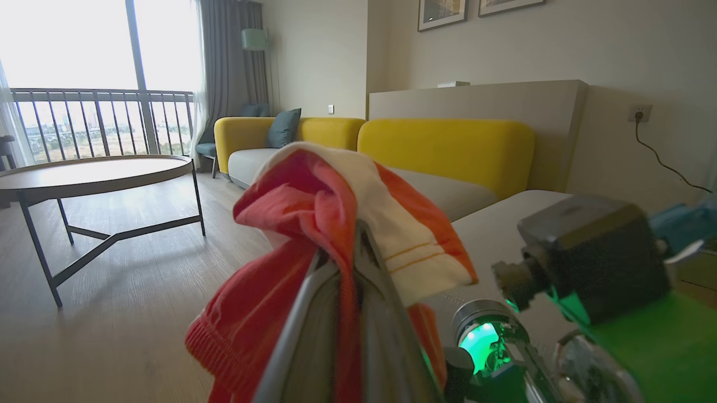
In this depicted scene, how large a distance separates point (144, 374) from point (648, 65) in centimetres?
229.1

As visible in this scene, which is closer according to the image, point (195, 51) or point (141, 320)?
point (141, 320)

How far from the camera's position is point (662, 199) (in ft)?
4.093

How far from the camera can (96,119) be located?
102.85 inches

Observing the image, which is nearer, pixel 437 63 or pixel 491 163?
pixel 491 163

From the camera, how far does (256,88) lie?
334.6 cm

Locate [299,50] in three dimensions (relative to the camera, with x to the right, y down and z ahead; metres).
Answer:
(-0.583, -1.475, 2.810)

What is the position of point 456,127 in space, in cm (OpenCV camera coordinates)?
(54.2, -35.1, 146.3)

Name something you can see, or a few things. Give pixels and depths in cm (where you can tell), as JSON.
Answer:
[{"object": "round table", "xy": [95, 173]}, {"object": "yellow sofa", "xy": [448, 145], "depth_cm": 148.6}]

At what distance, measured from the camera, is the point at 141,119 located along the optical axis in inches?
112.54

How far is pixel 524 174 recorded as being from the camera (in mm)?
1383

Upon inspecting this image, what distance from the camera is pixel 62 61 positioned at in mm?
2352

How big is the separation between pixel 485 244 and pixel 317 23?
8.615ft

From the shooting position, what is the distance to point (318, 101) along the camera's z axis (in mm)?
2748

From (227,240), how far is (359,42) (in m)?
1.798

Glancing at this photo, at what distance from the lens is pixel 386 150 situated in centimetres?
180.5

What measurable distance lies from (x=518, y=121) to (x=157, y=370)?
185.8cm

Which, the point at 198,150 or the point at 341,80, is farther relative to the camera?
the point at 198,150
